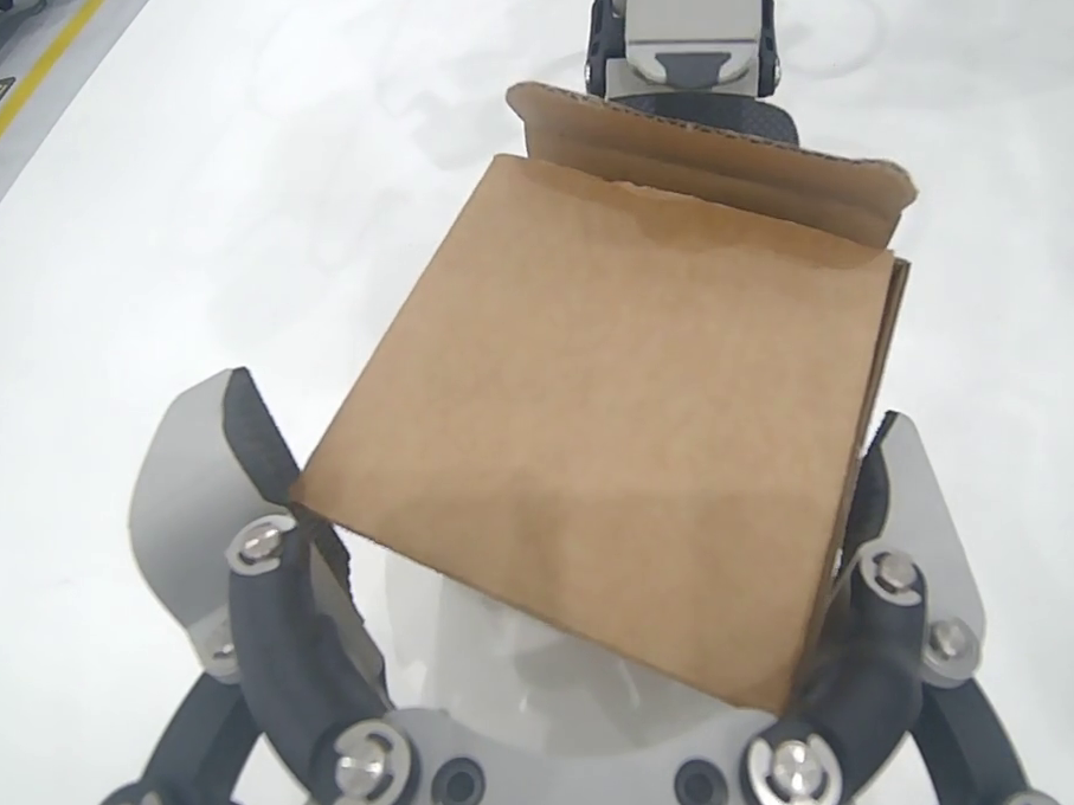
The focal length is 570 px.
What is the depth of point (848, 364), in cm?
9.4
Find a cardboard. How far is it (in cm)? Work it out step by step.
Pixel: (613, 406)
Edge pixels: (429, 265), (857, 454)
Size in pixels = sqrt((857 - 429)**2 + (454 - 265)**2) = 468 px
Actual size ~ 8.3 cm
Depth = focal length * actual size / size in pixels = 570 * 8.3 / 468 = 10.1 cm
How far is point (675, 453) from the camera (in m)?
0.089
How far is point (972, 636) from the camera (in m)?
0.078
